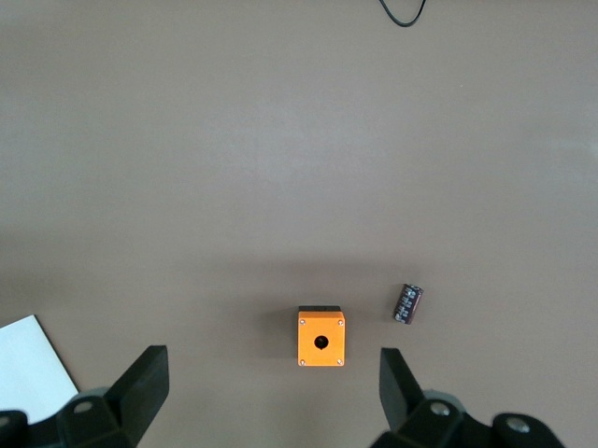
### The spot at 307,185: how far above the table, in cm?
0.0cm.

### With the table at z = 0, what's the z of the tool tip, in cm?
44.7cm.

